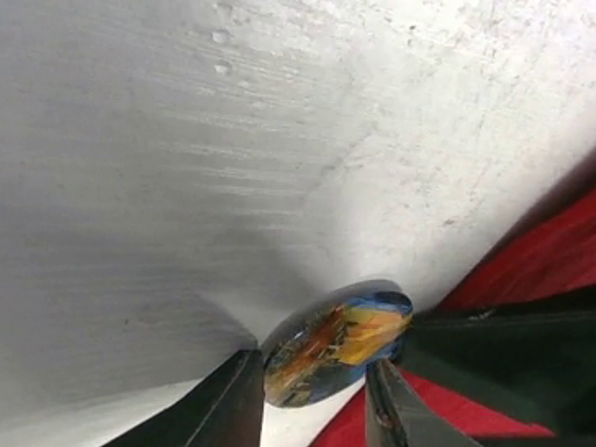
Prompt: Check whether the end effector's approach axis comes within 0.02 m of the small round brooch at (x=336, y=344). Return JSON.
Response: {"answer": true}

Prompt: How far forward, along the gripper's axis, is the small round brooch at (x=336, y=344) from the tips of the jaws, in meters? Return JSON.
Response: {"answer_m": 0.010}

